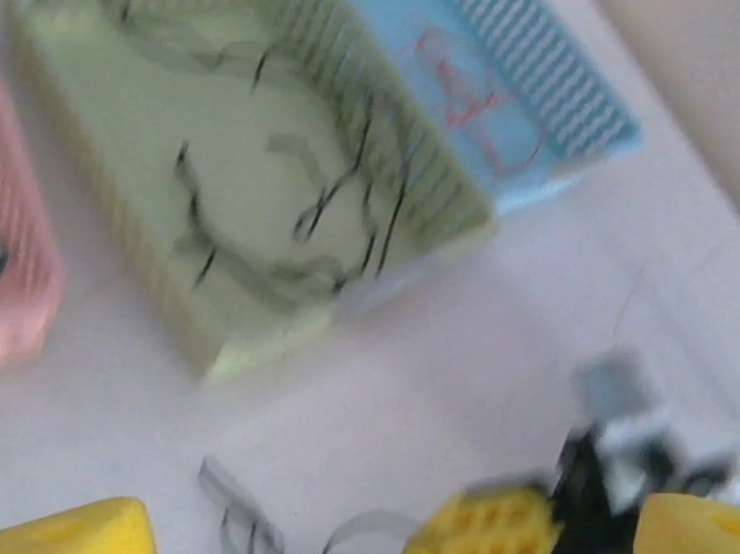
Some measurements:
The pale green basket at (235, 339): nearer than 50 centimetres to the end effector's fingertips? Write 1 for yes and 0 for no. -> 1
